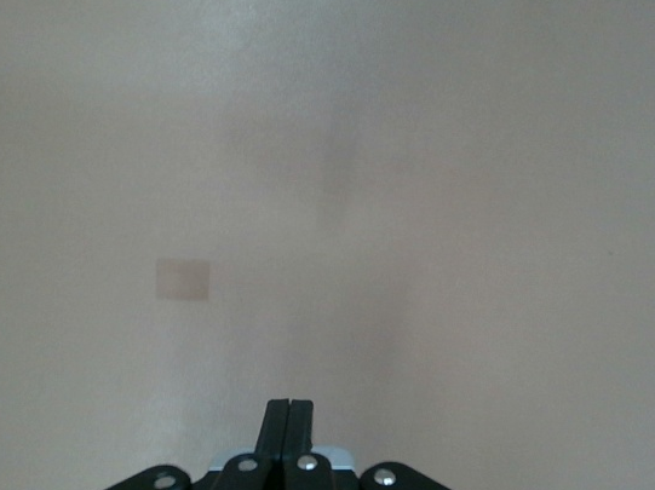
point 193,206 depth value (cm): 26.2
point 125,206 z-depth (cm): 25.8
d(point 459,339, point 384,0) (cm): 20.2
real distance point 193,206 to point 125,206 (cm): 3.7
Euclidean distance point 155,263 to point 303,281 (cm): 8.5
